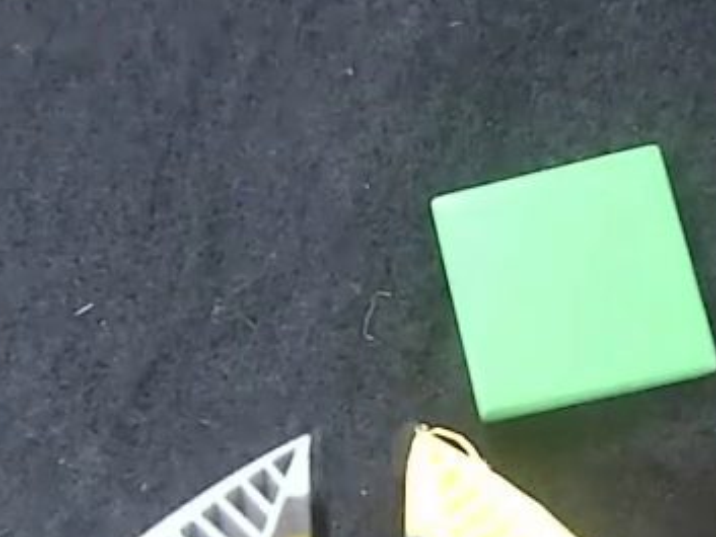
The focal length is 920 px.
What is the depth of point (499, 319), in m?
0.14
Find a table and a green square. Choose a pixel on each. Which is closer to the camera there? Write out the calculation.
Table: at (45, 132), depth ≈ 16.2 cm
Green square: at (577, 280), depth ≈ 13.5 cm
Compare the depths: 13.5 < 16.2
Closer to the camera: green square
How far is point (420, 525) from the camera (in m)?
0.12
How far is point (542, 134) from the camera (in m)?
0.15
